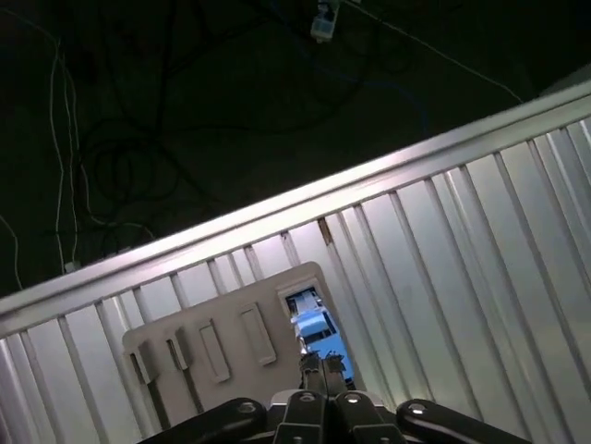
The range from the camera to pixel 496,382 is 370 mm.
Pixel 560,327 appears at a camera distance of 375 mm.
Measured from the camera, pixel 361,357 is 367 mm away.
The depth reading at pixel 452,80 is 1225 mm.
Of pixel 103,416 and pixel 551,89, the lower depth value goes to pixel 103,416.
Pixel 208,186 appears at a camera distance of 1196 mm.
